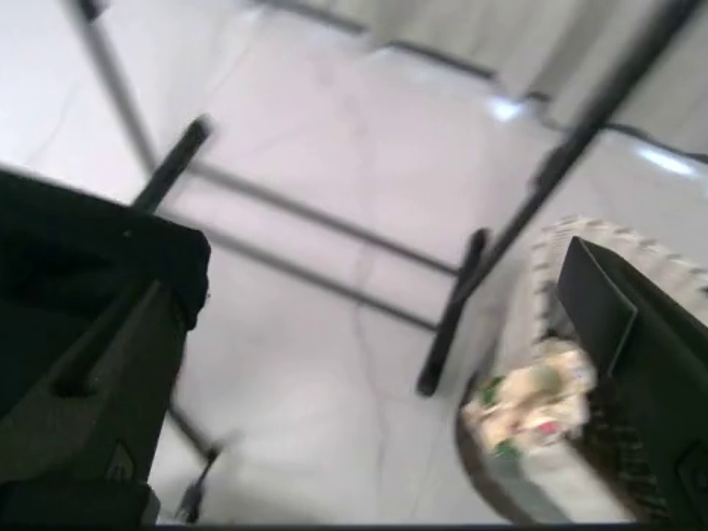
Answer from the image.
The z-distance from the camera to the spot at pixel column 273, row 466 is 876 mm.
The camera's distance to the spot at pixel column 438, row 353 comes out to 972 mm.
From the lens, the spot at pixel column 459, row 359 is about 997 mm away.
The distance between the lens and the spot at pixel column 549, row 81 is 1208 mm.
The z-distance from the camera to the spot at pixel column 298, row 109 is 1234 mm.
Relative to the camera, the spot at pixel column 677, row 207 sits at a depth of 1243 mm.
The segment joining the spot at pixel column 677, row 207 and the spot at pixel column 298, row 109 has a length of 1017 mm.
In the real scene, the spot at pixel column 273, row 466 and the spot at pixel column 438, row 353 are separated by 385 mm, point to point.
